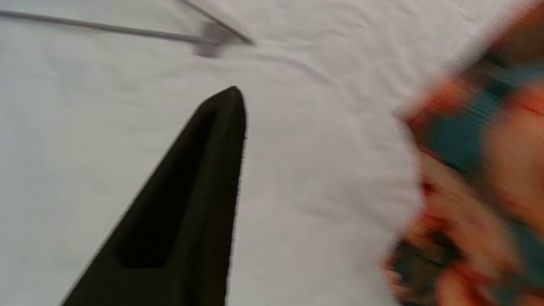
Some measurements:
How distant is the surface at 428,36 from the surface at 43,60?
1. 51.9 cm 2. 33.3 cm
Answer: 1. 51.9 cm
Depth of the surface at 428,36 from the viewer?
1. 143.6 cm 2. 76.4 cm
Answer: 2. 76.4 cm
Would the surface at 15,293 be farther from the viewpoint than the surface at 259,109?
1. Yes 2. No
Answer: 2. No
Quick one: depth of the surface at 454,24?
1. 77.4 cm 2. 155.8 cm
Answer: 1. 77.4 cm
Could you check if the surface at 107,133 is closer to the camera than 90 cm?
1. No 2. Yes
Answer: 2. Yes
